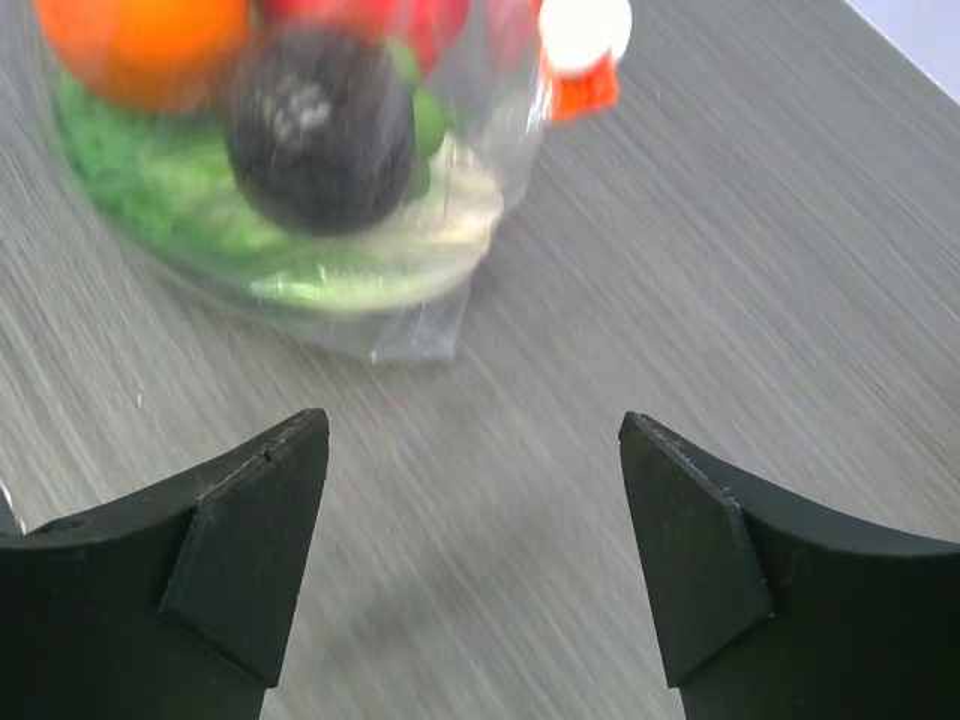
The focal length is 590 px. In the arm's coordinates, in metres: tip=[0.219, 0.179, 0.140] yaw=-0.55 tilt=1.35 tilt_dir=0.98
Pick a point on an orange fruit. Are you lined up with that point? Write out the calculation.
Orange fruit: at (147, 56)
Where the gripper would land if lowered vertically: (415, 526)
Offset right in the picture ~ -0.098 m
Offset up in the picture ~ 0.099 m
Picture right, in the arm's axes = (cos(yaw), sin(yaw)) = (cos(-0.55), sin(-0.55)) = (0.853, -0.523)
Picture up, in the arm's axes = (-sin(yaw), cos(yaw)) = (0.523, 0.853)
Move = offset right * picture right + offset up * picture up = -0.098 * (0.853, -0.523) + 0.099 * (0.523, 0.853) = (-0.032, 0.136) m
Target = tip + move = (0.219, 0.179) + (-0.032, 0.136) = (0.187, 0.315) m
Distance to move = sqrt((-0.032)**2 + 0.136**2) = 0.140 m
Lined up (within 0.02 m)? 0.140 >= 0.02, so no
